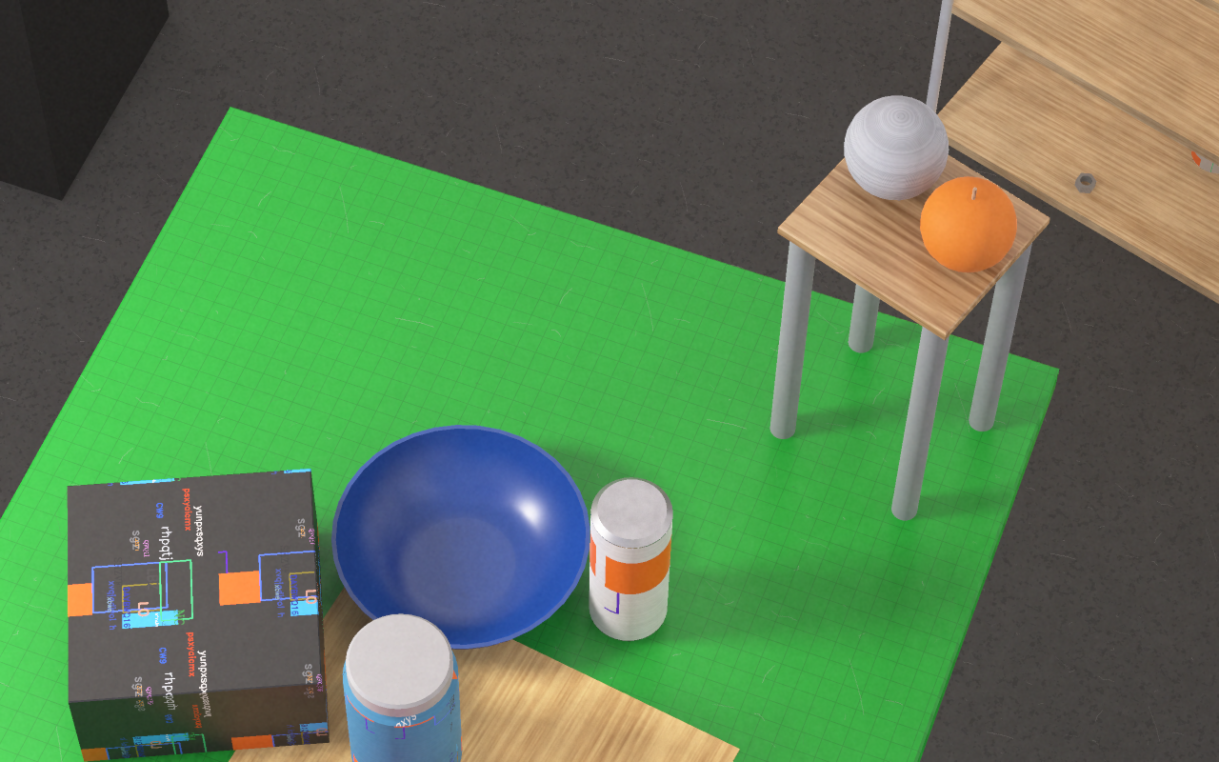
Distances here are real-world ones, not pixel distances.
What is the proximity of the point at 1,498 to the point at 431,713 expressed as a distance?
1361 mm

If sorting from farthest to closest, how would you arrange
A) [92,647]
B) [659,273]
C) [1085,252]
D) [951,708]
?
[1085,252], [951,708], [659,273], [92,647]

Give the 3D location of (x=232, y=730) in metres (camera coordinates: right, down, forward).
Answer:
(-0.246, 0.228, 2.140)

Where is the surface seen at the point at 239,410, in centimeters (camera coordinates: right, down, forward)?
(-26.1, 2.0, 231.0)

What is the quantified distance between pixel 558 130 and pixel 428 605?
4.673 ft

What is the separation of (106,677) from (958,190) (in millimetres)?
624

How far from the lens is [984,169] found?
3.558 meters

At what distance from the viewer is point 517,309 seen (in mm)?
2360

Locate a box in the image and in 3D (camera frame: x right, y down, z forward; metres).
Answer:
[195,615], at (-0.268, 0.152, 2.122)

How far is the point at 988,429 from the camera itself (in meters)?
2.308

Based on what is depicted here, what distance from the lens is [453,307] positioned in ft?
7.742

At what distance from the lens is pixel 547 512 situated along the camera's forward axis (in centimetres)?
224.6

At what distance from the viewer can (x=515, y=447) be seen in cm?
225.1

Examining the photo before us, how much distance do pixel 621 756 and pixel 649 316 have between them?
352 mm

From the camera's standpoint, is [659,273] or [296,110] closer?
[659,273]

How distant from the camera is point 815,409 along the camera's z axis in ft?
7.603

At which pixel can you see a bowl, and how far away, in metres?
[462, 533], 2.252 metres

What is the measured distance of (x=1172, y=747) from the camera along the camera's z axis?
10.443ft

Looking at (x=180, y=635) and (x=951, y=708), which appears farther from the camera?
(x=951, y=708)
